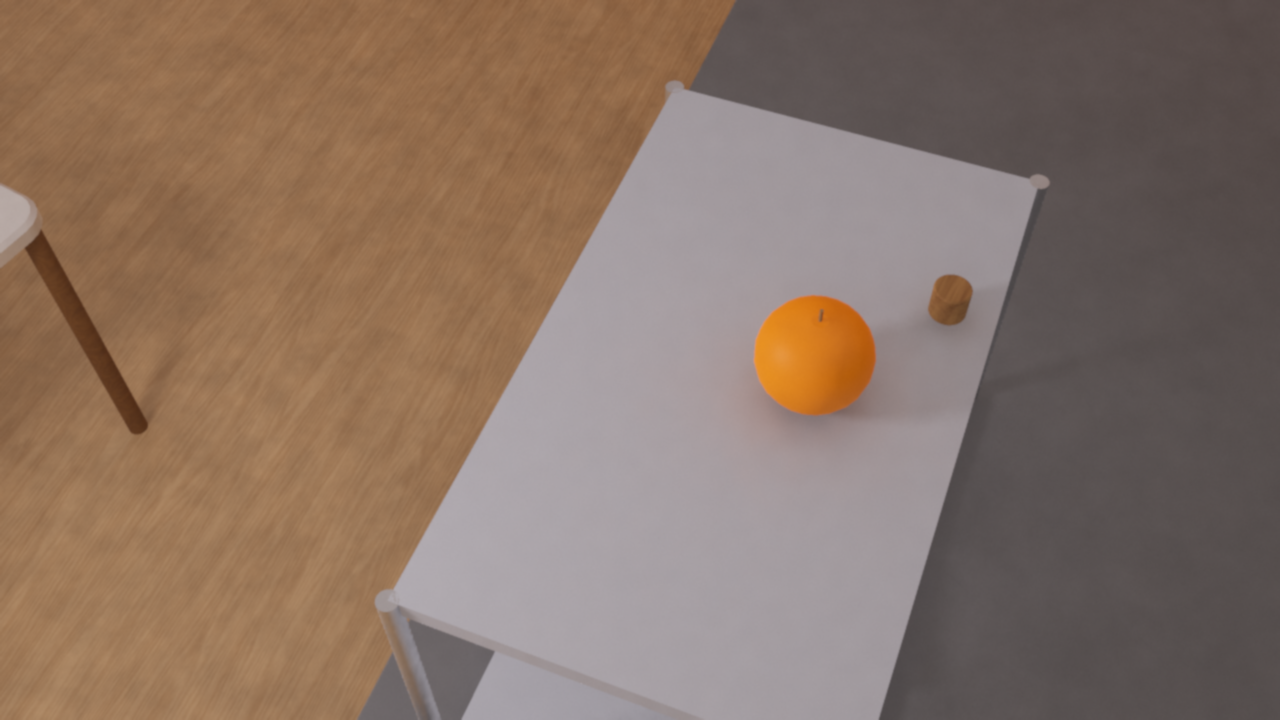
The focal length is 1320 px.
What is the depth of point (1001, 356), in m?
1.239
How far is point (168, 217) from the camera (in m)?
2.229
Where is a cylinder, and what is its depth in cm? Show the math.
Position in the image: (950, 299)
Edge pixels: (943, 324), (957, 275)
Size in the image = sqrt((957 - 943)^2 + (324 - 275)^2) = 51 px
Actual size: about 3.5 cm
Distance from the camera = focal length * actual size / size in the image = 1320 * 3.5 / 51 = 90.6 cm
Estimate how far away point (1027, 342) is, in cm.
124.9
